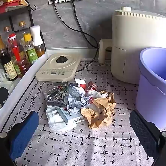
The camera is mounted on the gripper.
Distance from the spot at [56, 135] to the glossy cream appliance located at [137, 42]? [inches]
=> 13.9 inches
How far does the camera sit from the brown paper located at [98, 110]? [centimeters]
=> 28.0 centimeters
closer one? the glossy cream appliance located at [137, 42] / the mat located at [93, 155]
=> The mat
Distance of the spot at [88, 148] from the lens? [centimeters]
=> 25.1 centimeters
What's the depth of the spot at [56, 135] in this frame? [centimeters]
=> 28.7 centimeters
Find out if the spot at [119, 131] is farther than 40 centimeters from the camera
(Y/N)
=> N
